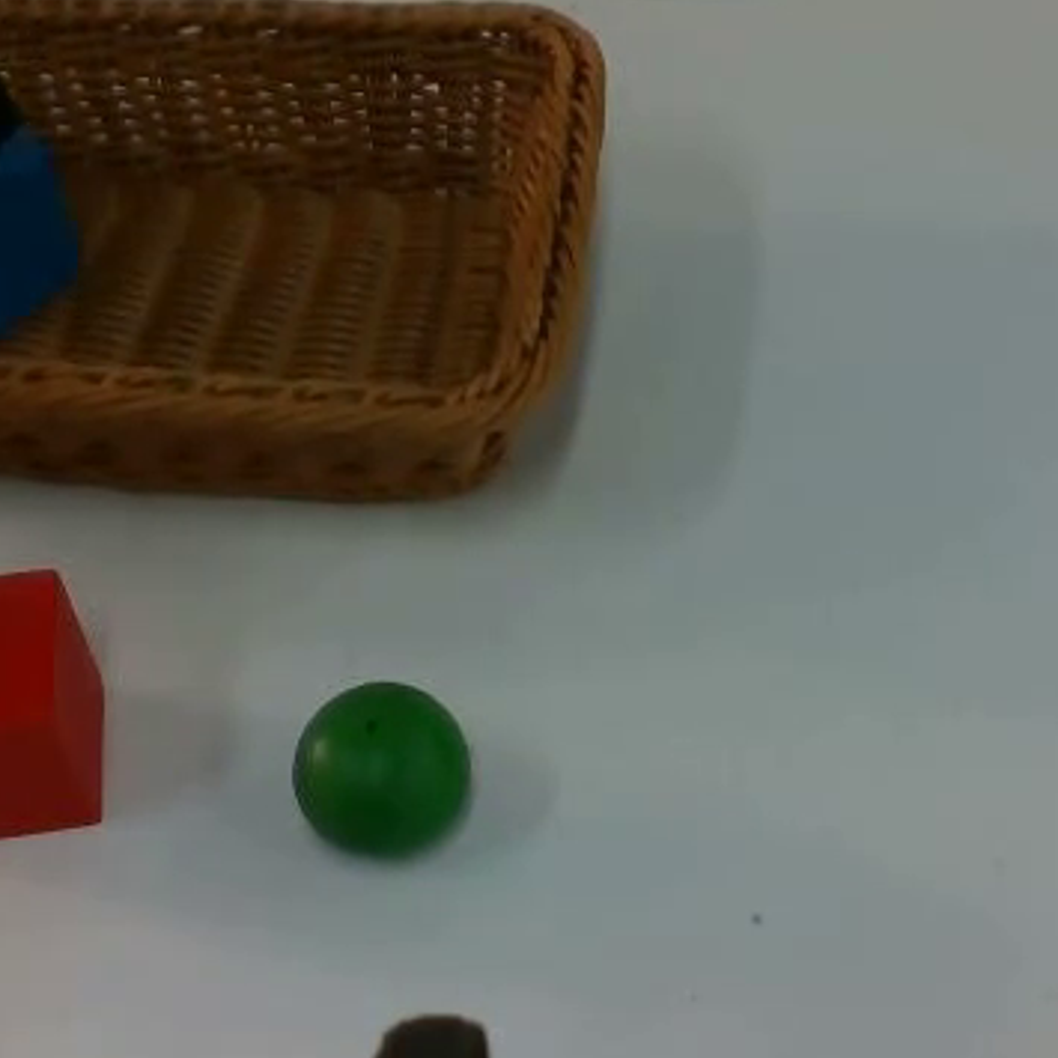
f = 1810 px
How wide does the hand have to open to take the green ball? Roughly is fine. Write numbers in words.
Four centimetres.
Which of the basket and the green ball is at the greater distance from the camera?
The basket.
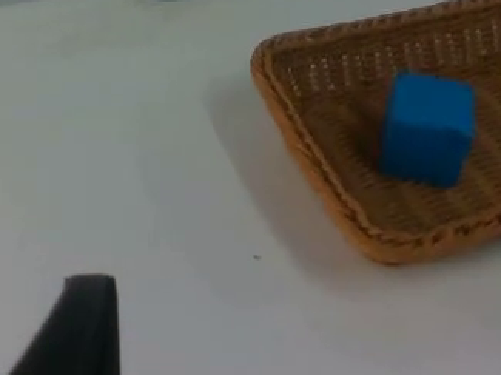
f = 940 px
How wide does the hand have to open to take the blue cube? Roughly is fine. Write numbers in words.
Five centimetres.
